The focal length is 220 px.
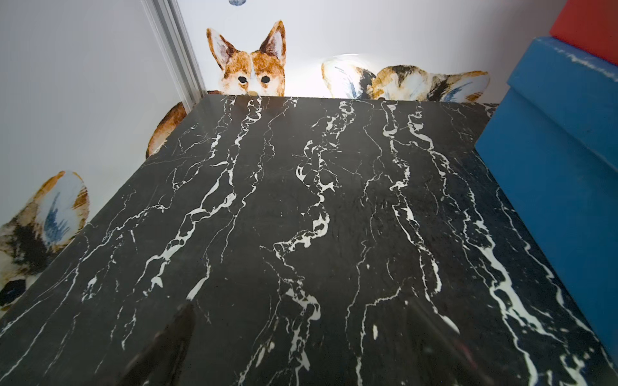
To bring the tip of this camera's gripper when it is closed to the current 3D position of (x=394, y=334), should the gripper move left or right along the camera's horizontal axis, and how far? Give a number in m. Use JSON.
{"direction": "right", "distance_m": 0.065}

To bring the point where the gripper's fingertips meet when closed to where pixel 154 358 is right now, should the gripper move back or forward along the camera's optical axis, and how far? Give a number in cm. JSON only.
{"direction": "back", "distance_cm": 3.0}

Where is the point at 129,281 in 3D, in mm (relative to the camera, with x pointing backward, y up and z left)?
(-183, -74, 148)

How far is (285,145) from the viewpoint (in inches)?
11.92

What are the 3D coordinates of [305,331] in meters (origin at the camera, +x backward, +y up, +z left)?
(-0.156, -0.096, -0.002)

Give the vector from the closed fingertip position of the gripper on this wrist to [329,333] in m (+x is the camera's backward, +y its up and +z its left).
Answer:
(-0.060, -0.047, -0.019)

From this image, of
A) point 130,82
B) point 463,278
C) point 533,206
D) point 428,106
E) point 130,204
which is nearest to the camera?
point 463,278

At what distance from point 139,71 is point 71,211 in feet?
0.694

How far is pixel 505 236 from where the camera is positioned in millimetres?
202

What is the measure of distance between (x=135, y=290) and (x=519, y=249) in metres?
0.333

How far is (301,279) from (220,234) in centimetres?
9.0

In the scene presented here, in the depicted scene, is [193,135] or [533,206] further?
[193,135]

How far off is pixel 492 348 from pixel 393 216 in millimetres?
112

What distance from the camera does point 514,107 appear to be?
0.226 m

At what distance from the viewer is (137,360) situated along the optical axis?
0.064 metres

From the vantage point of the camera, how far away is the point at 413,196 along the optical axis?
0.778 feet

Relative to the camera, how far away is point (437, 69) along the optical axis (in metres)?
0.378

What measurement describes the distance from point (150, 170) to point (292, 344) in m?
0.259

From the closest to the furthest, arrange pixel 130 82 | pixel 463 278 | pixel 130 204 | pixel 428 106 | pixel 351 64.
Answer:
pixel 463 278
pixel 130 204
pixel 130 82
pixel 428 106
pixel 351 64

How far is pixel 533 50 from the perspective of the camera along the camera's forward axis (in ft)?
0.673

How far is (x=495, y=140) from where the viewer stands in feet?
0.825

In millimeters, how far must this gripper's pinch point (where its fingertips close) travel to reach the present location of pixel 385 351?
94

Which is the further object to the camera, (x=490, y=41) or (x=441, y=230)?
(x=490, y=41)

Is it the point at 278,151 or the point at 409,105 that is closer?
the point at 278,151

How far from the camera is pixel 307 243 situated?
0.202 meters

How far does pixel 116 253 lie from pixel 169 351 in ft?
0.598

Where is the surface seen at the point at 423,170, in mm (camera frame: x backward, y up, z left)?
(-265, 22, -148)
